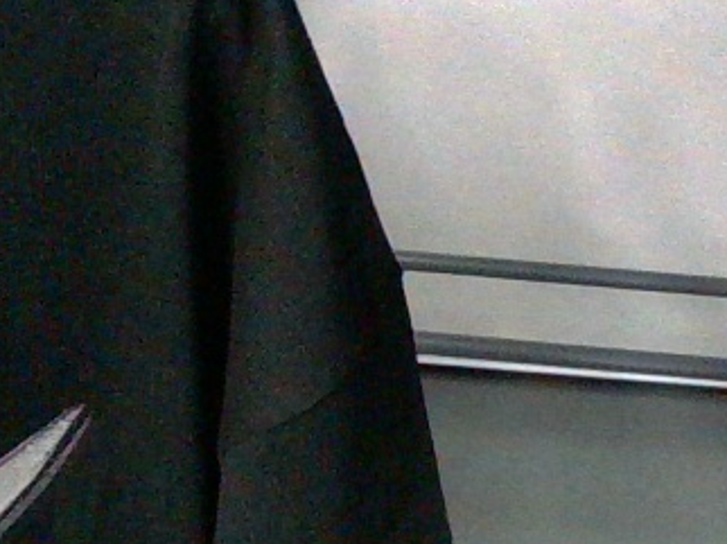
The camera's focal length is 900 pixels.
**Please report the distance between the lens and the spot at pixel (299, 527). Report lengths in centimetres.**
23 centimetres.

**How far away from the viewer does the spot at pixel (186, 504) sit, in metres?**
0.23 metres.

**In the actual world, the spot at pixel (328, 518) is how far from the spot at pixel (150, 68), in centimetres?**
12 centimetres.

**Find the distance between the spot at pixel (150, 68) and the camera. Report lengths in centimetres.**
20 centimetres.

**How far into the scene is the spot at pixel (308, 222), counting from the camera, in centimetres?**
21 centimetres.

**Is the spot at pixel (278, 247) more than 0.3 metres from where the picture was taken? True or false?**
False.

